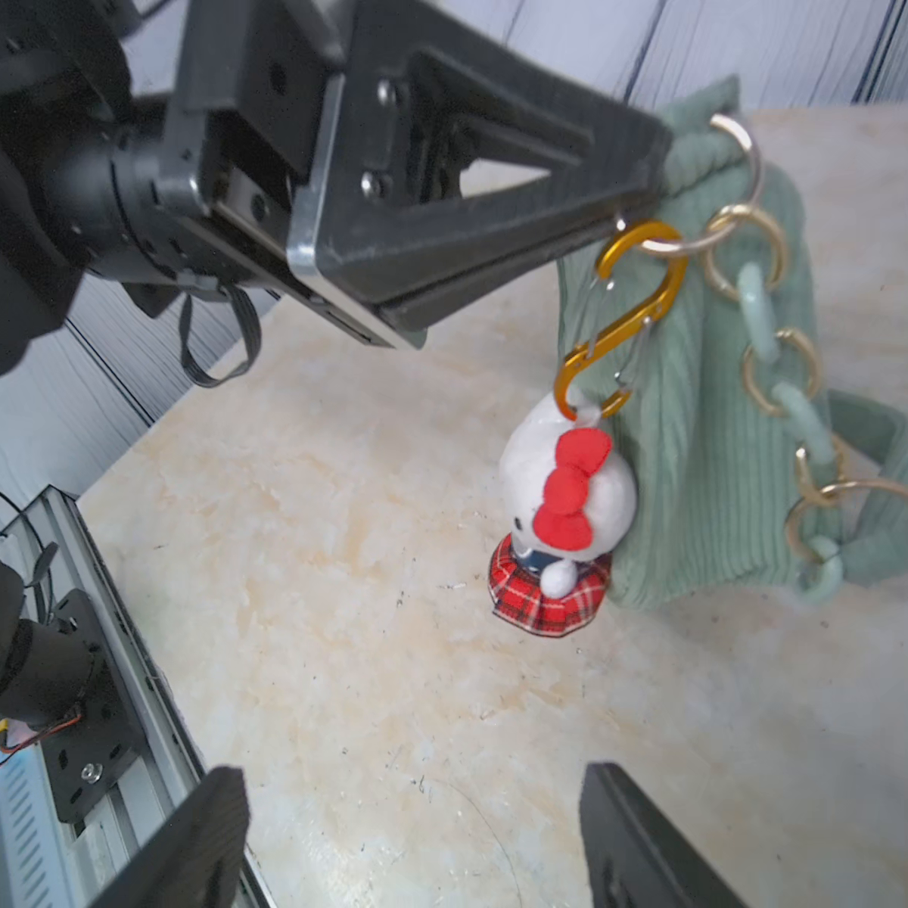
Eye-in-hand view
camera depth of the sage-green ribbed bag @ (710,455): 0.157 m.
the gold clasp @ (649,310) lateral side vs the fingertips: Right.
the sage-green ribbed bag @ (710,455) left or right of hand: Right.
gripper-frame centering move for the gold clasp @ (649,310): Right 0.059 m; up 0.067 m.
